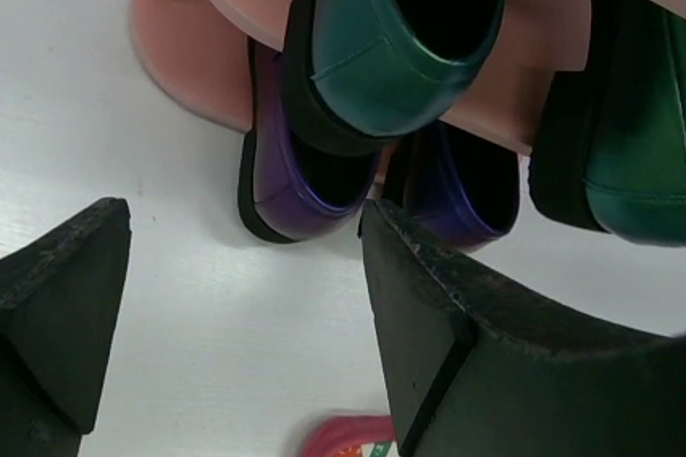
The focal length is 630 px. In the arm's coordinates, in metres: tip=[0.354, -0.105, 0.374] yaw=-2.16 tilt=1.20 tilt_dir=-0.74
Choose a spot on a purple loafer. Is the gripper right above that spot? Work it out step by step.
Purple loafer: pixel (452, 180)
Going straight down, the gripper lands at: (90, 288)
Offset right in the image: about 0.241 m
Offset up in the image: about 0.075 m
Image right, in the arm's axes = (cos(yaw), sin(yaw)) = (cos(-2.16), sin(-2.16)) = (-0.556, -0.831)
Image up, in the arm's axes = (-sin(yaw), cos(yaw)) = (0.831, -0.556)
Move = offset right * image right + offset up * image up = 0.241 * (-0.556, -0.831) + 0.075 * (0.831, -0.556) = (-0.072, -0.242) m
Target = tip + move = (0.354, -0.105) + (-0.072, -0.242) = (0.282, -0.347) m
Distance to move = sqrt((-0.072)^2 + (-0.242)^2) = 0.252 m
Lined up (within 0.02 m)? 0.252 >= 0.02, so no
